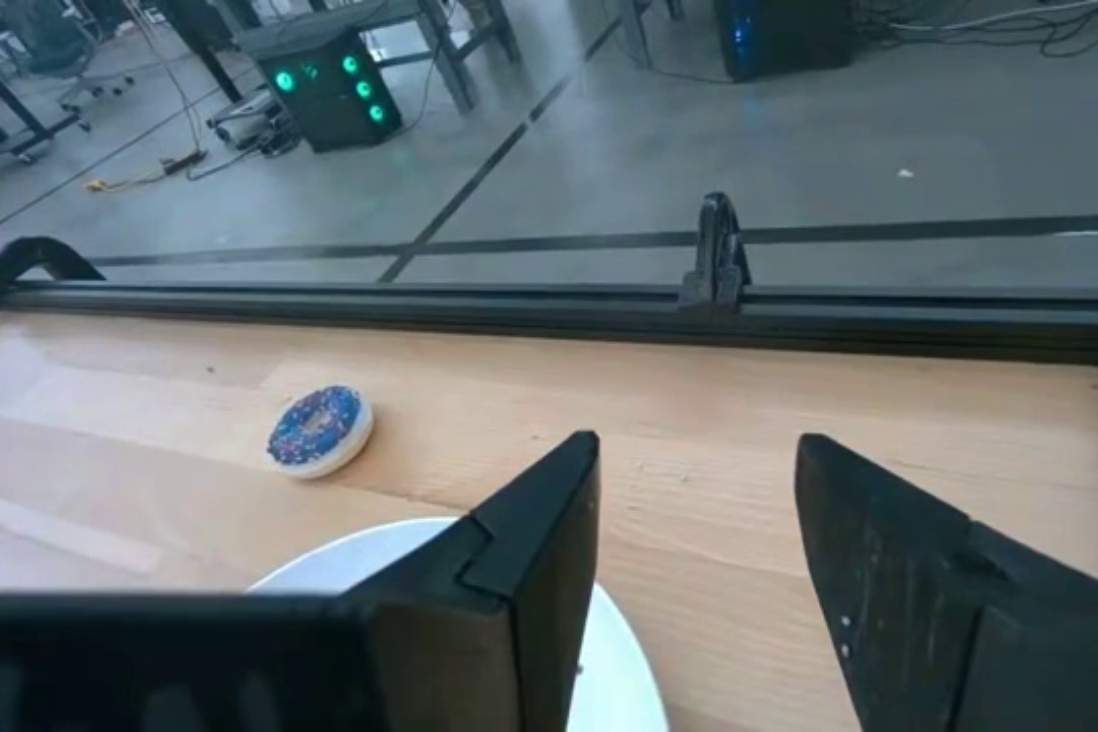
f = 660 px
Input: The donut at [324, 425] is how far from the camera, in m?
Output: around 0.307 m
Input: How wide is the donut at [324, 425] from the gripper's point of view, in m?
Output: around 0.047 m
